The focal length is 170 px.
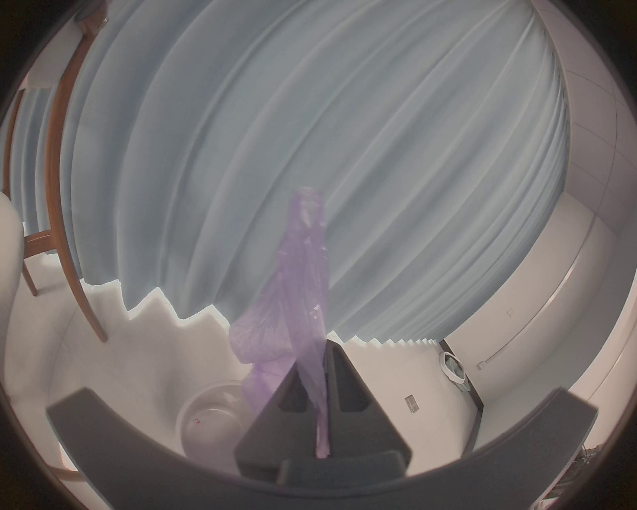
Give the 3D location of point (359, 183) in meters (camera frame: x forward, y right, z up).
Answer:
(0.432, 0.109, 0.192)

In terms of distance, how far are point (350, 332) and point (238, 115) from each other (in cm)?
92.0

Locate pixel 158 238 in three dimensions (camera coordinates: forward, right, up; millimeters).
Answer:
(338, -403, 42)

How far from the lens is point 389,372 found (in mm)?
908

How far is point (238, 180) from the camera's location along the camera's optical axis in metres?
0.292

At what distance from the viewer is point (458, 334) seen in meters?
1.599

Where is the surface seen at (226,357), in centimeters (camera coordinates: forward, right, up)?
(49.7, -31.5, -35.1)

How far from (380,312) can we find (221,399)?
0.702m

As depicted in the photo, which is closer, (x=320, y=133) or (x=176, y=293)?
(x=320, y=133)

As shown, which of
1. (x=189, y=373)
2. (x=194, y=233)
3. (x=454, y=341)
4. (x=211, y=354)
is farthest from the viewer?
(x=454, y=341)

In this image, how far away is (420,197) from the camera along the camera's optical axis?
0.509m

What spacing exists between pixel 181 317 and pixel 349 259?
1.829 ft

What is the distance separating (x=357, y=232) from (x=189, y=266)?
17.21 inches

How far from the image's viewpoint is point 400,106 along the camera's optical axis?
25.8 cm

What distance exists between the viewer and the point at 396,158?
389mm

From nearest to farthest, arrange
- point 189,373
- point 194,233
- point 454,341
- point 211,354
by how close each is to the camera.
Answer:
point 194,233, point 189,373, point 211,354, point 454,341

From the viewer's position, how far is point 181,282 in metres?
0.383

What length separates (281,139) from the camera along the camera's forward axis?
0.299m

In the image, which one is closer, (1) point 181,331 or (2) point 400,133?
(2) point 400,133

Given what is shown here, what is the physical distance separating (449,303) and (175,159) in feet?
4.998

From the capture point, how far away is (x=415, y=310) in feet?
2.918

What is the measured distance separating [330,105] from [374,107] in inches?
3.77

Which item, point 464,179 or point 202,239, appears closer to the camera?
point 202,239
